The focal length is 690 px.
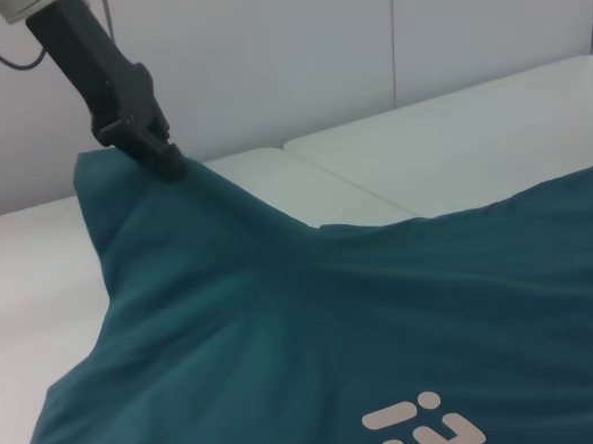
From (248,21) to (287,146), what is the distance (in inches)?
7.15

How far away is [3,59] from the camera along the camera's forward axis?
0.775 m

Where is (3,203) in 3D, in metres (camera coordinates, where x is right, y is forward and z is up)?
(-0.375, 0.902, 0.024)

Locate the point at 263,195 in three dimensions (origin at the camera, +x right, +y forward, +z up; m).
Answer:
(-0.040, 0.837, 0.033)

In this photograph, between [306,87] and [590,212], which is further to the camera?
[306,87]

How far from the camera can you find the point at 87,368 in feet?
1.674

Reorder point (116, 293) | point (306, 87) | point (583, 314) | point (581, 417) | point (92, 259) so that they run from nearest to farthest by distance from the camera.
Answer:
1. point (581, 417)
2. point (583, 314)
3. point (116, 293)
4. point (92, 259)
5. point (306, 87)

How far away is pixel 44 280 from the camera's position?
695 mm

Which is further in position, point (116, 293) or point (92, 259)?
point (92, 259)

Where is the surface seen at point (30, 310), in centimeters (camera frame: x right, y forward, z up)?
(-24.3, 64.3, -8.1)

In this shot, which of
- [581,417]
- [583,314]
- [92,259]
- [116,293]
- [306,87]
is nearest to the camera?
[581,417]

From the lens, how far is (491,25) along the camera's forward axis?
1159mm

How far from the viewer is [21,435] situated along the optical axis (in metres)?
0.480

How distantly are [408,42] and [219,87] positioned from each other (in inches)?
12.82

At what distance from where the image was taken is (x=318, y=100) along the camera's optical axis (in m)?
1.064

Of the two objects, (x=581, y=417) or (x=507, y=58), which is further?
(x=507, y=58)

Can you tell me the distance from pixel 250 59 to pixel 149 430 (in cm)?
65.2

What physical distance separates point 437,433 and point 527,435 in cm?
5.1

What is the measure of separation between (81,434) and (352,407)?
0.576 feet

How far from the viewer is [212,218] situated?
63.1 centimetres

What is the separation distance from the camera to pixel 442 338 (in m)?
0.500

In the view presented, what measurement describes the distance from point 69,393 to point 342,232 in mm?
295

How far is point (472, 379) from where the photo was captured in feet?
1.492
